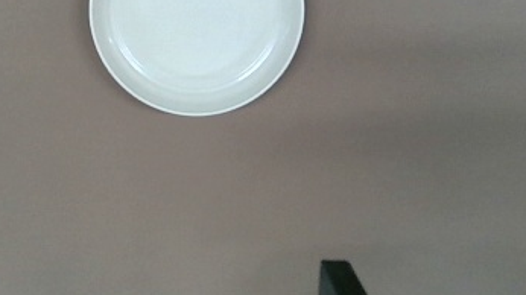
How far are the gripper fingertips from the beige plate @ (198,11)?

Looks like 41.4 cm.

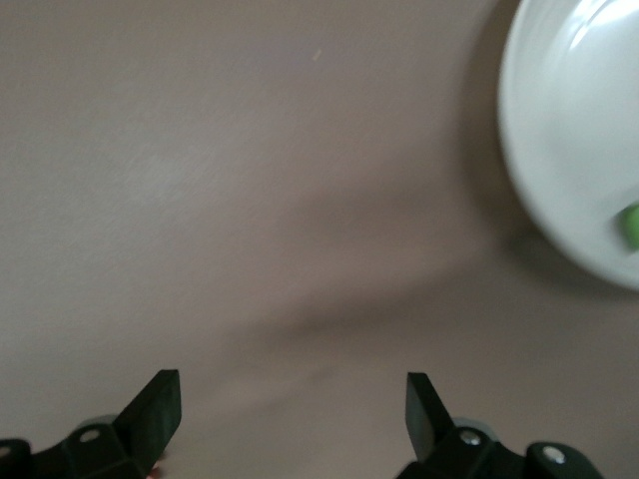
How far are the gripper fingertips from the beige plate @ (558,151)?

Looks like 17.4 cm.

